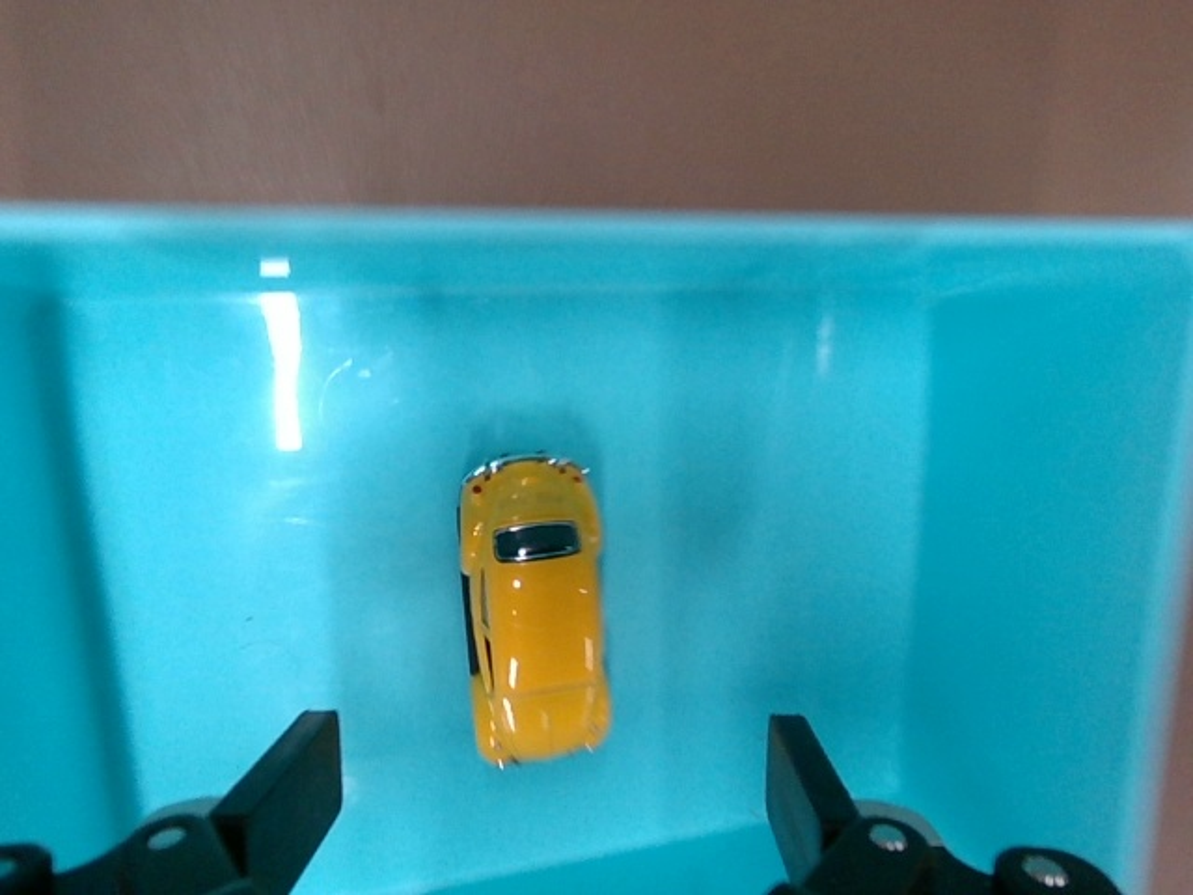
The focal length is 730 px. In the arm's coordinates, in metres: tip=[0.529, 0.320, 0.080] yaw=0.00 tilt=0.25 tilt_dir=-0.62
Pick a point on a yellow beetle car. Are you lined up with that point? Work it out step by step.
Yellow beetle car: pixel (534, 629)
Where the gripper would land: (532, 629)
Offset right in the image ≈ 0.000 m
Offset up in the image ≈ 0.000 m
Image right, in the arm's axes = (cos(yaw), sin(yaw)) = (cos(0.00), sin(0.00)) = (1.000, 0.000)
Image up, in the arm's axes = (-sin(yaw), cos(yaw)) = (0.000, 1.000)
Move = offset right * image right + offset up * image up = 0.000 * (1.000, 0.000) + 0.000 * (0.000, 1.000) = (0.000, 0.000) m
Goal = tip + move = (0.529, 0.320) + (0.000, 0.000) = (0.529, 0.320) m
Length of the move = sqrt(0.000^2 + 0.000^2) = 0.000 m
Lined up (within 0.02 m)? 0.000 < 0.02, so yes
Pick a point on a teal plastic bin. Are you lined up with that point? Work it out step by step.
Teal plastic bin: pixel (1007, 467)
Where the gripper would land: (532, 629)
Offset right in the image ≈ 0.162 m
Offset up in the image ≈ 0.036 m
Image right, in the arm's axes = (cos(yaw), sin(yaw)) = (cos(0.00), sin(0.00)) = (1.000, 0.000)
Image up, in the arm's axes = (-sin(yaw), cos(yaw)) = (0.000, 1.000)
Move = offset right * image right + offset up * image up = 0.162 * (1.000, 0.000) + 0.036 * (0.000, 1.000) = (0.162, 0.036) m
Goal = tip + move = (0.529, 0.320) + (0.162, 0.036) = (0.691, 0.356) m
Length of the move = sqrt(0.162^2 + 0.036^2) = 0.166 m
Lined up (within 0.02 m)? 0.166 >= 0.02, so no
